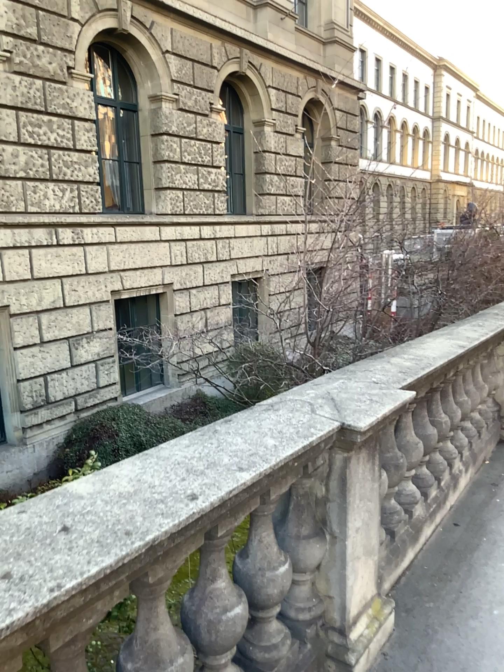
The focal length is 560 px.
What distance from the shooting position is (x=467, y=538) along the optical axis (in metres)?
3.09

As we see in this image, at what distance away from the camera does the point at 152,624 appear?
1386 millimetres

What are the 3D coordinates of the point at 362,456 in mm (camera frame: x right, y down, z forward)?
(415, 478, 2070)

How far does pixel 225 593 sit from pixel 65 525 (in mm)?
712

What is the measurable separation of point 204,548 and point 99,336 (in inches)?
116

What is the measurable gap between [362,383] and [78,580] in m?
1.51

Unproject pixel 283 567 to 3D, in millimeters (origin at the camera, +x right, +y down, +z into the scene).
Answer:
(113, 828, 1930)

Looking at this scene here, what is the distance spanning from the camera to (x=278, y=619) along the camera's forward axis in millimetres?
2018

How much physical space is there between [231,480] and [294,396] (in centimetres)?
76

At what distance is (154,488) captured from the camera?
4.18 ft

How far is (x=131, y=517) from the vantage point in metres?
1.15

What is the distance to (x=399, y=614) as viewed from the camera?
7.98ft

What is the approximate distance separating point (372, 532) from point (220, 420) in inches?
32.9

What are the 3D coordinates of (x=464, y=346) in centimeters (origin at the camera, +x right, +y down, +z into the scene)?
(114, 10, 297)

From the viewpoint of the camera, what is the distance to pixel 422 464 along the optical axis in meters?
3.10

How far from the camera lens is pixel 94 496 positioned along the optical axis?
1229 mm

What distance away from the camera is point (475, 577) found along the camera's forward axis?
107 inches

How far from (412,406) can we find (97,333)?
2439 mm
